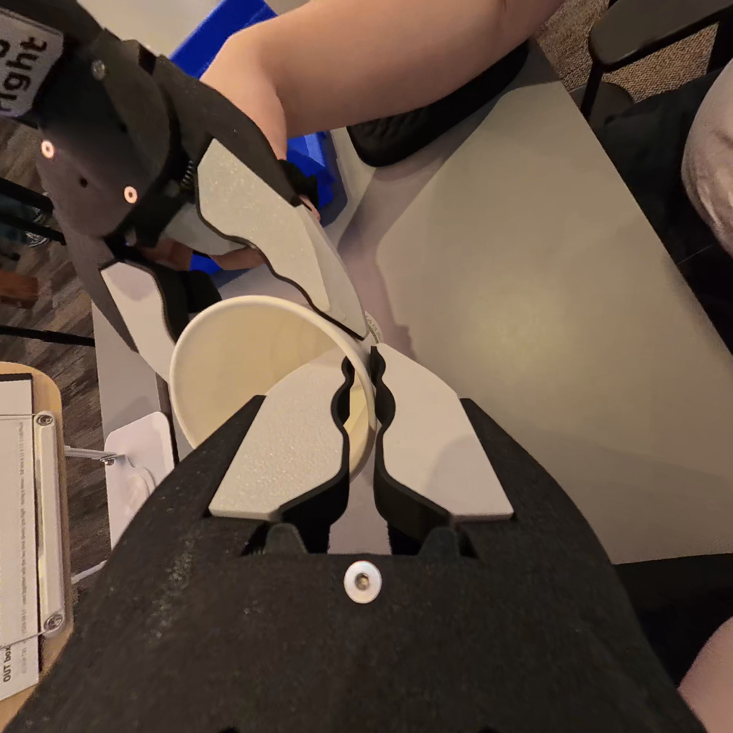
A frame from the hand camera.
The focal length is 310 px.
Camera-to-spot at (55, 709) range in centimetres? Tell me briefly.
4.0 centimetres from the camera.

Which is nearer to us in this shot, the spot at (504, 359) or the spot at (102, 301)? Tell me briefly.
The spot at (102, 301), by the look of it.

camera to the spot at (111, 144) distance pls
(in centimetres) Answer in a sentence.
That's 12.0 centimetres.

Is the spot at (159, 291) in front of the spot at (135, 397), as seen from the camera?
yes

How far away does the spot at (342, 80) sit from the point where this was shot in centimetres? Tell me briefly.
Depth: 20.5 centimetres.

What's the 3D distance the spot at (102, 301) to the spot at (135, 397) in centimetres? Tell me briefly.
Straight line: 43.4 centimetres.

